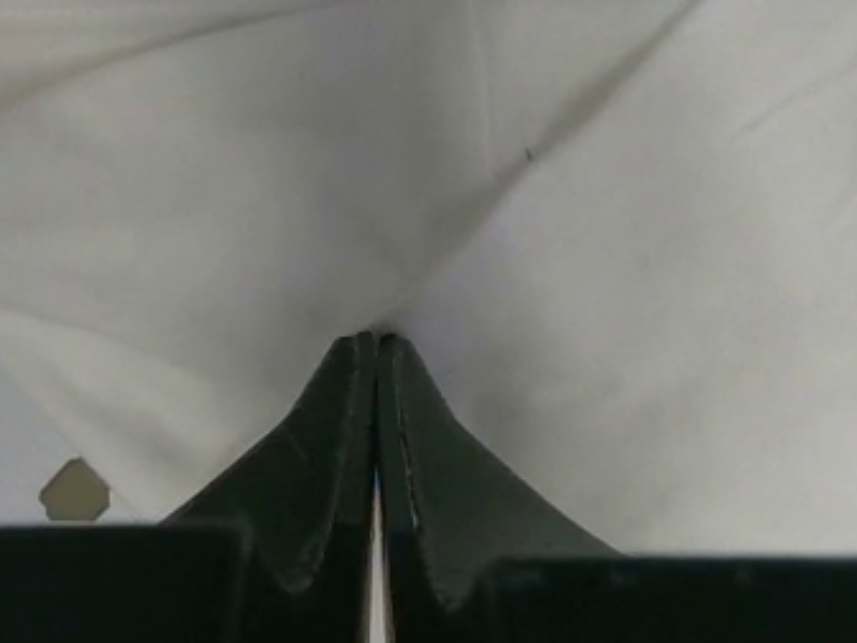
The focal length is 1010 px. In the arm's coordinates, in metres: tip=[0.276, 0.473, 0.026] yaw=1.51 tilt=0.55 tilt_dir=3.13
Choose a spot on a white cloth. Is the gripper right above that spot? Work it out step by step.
White cloth: pixel (730, 103)
Where the gripper would land: (378, 335)
Gap right in the picture: about 0.050 m
Gap up in the picture: about 0.038 m
Picture right, in the arm's axes = (cos(yaw), sin(yaw)) = (cos(1.51), sin(1.51)) = (0.061, 0.998)
Picture up, in the arm's axes = (-sin(yaw), cos(yaw)) = (-0.998, 0.061)
Move = gap right * picture right + gap up * picture up = 0.050 * (0.061, 0.998) + 0.038 * (-0.998, 0.061) = (-0.035, 0.052) m
Goal = tip + move = (0.276, 0.473) + (-0.035, 0.052) = (0.241, 0.525) m
Distance to move = sqrt((-0.035)^2 + 0.052^2) = 0.063 m
Lined up (within 0.02 m)? 0.063 >= 0.02, so no
